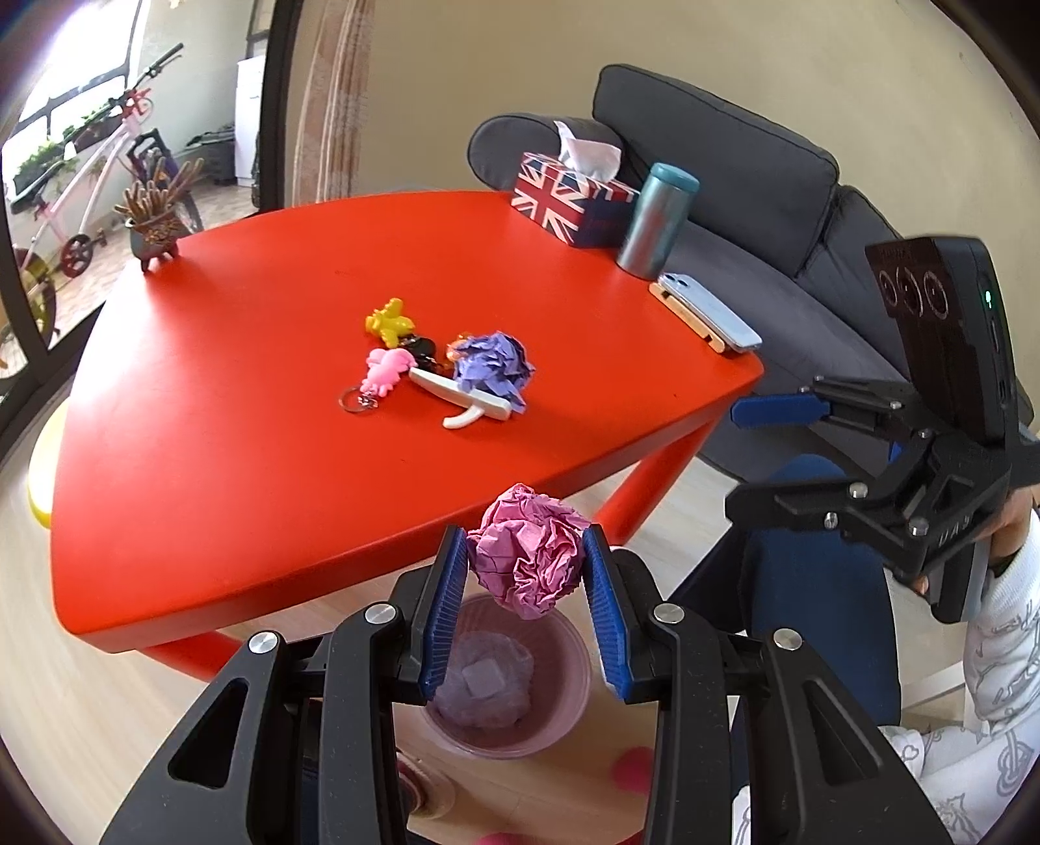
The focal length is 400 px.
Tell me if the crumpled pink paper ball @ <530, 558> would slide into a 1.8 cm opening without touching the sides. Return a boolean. False
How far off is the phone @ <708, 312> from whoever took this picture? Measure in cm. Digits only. 42.2
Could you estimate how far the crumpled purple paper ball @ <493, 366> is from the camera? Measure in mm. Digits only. 253
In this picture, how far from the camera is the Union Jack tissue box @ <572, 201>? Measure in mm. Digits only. 464
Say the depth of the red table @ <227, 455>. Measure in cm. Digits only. 20.4
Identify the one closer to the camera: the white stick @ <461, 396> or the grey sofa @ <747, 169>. white stick
